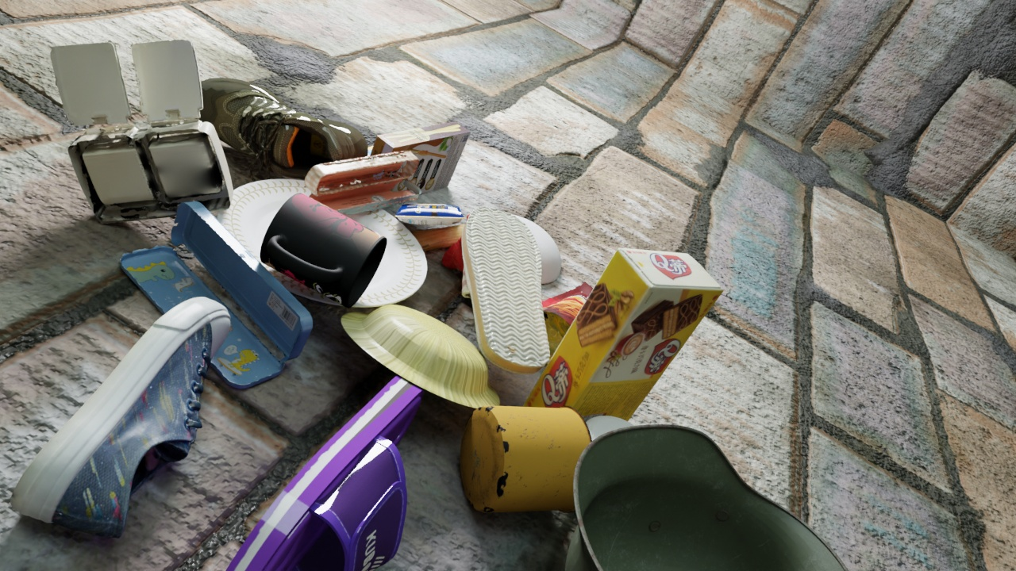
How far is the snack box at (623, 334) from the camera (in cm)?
77.0
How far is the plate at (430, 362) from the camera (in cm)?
75.1
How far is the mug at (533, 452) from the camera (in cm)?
69.5
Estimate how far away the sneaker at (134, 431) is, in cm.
58.2
